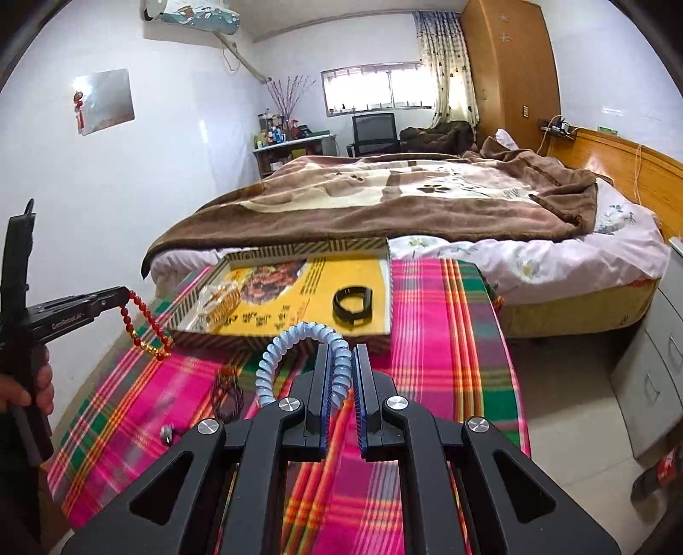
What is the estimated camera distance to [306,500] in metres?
0.164

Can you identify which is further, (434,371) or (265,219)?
(265,219)

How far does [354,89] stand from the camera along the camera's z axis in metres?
2.194

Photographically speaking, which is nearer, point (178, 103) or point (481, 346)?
point (481, 346)

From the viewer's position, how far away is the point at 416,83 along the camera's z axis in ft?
6.603

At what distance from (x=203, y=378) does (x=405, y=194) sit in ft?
2.923

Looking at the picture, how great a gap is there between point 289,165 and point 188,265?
123.8cm

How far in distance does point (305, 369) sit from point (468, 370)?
0.598ft

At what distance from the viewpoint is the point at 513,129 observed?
4.462 ft

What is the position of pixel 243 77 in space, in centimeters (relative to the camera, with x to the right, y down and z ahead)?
(-98.5, -213.9, 192.5)

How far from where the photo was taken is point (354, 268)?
0.444 metres

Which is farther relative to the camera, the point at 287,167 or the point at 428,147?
the point at 428,147

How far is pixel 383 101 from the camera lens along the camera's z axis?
2.224 m

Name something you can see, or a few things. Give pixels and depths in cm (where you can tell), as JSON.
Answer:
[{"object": "pale blue coil bracelet", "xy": [294, 346]}, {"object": "grey cabinet", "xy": [653, 375]}, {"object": "plaid cloth", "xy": [444, 354], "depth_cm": 27.4}, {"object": "dark bead bracelet", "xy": [226, 390]}]

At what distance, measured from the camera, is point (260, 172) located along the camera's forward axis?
2447 mm

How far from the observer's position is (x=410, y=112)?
2.170 meters

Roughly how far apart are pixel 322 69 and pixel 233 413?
3.044 m

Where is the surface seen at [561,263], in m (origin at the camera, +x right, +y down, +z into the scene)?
(0.544, -0.056, 0.473)
